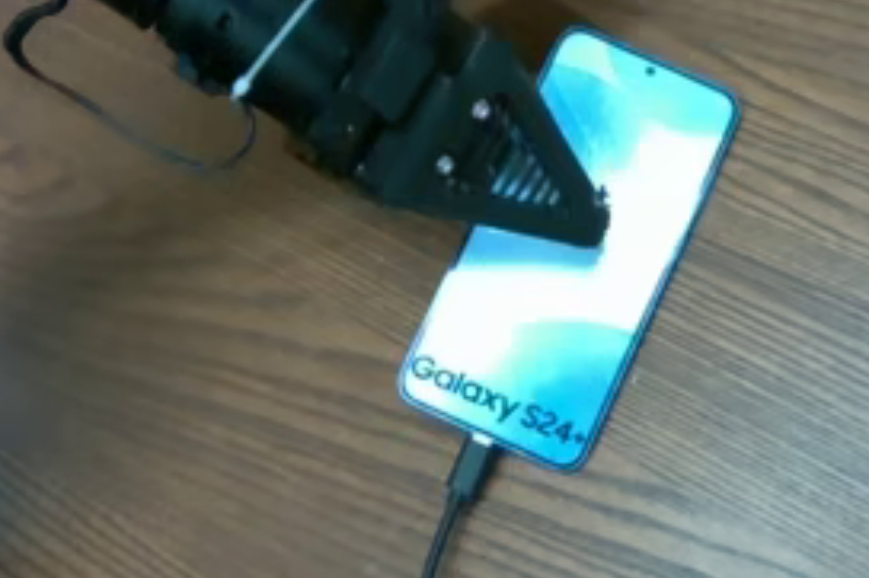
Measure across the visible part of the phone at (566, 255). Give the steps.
True size ~ 16.3 cm
Edges: (485, 435), (657, 57)
Size in the image = sqrt((657 - 485)**2 + (435 - 57)**2) = 415 px
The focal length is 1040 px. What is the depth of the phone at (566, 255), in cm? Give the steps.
Depth = focal length * true size / size in the image = 1040 * 16.3 / 415 = 40.8 cm
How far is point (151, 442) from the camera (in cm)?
44.6
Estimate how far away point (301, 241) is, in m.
0.447
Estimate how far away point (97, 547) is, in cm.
44.3
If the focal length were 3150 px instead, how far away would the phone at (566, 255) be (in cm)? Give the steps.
Depth = focal length * true size / size in the image = 3150 * 16.3 / 415 = 123.7 cm
